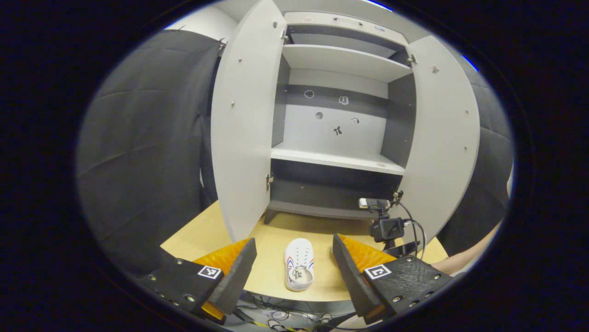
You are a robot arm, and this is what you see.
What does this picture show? A fisheye view from a gripper shows an open two-door cabinet with a white shoe on the surface in front of it.
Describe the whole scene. A cabinet with both doors open stands behind a light wood-coloured surface, with dark cloth hanging on either side. A white shoe sits between two orange and black gripper fingers that carry printed markers. A small black device with cables is on the right, near the edge of the cabinet, and part of a person's arm shows at the right.
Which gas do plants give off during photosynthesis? Oxygen
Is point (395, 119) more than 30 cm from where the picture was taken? Yes.
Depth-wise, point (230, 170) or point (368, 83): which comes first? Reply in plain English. Of point (368, 83) and point (230, 170), the one nearer the lens is point (230, 170).
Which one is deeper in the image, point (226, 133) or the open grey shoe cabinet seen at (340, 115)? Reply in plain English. Checking the open grey shoe cabinet seen at (340, 115) against point (226, 133), the farther from the camera turns out to be the open grey shoe cabinet seen at (340, 115).
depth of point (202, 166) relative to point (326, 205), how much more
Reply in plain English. The camera's distance to point (202, 166) is greater than its distance to point (326, 205) by 29.3 cm.
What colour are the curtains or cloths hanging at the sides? They are black.
